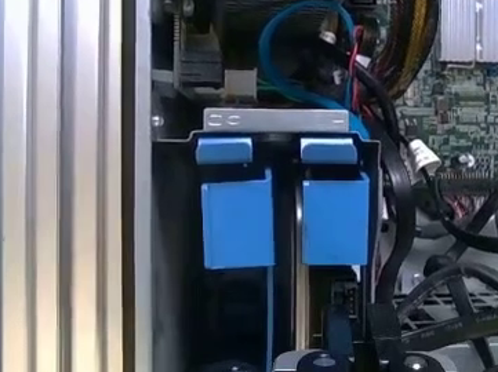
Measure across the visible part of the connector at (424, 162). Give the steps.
Physical size: about 1.5 cm
Edge pixels: (408, 146), (433, 171)
Apparent size = sqrt((433 - 408)^2 + (171 - 146)^2) = 35 px
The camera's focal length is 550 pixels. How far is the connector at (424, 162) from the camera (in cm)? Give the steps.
Depth = focal length * physical size / apparent size = 550 * 1.5 / 35 = 23.6 cm
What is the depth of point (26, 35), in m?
0.31
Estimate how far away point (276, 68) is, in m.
0.23
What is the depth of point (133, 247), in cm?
14.9
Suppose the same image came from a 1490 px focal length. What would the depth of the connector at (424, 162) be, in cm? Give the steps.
Depth = focal length * physical size / apparent size = 1490 * 1.5 / 35 = 63.9 cm
